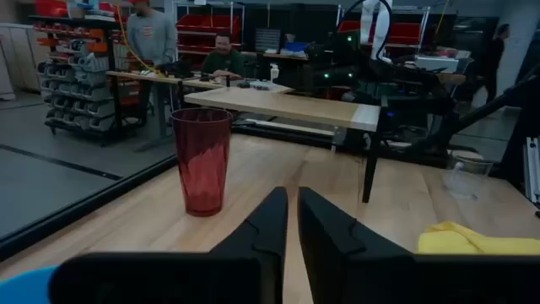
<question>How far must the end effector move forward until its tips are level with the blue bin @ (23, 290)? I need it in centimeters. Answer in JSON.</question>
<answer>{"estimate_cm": 5.3}</answer>
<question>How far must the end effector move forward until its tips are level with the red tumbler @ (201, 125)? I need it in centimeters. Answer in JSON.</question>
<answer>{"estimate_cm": 27.2}</answer>
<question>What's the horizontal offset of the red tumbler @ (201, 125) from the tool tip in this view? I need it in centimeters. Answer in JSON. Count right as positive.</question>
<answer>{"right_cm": -10.9}</answer>
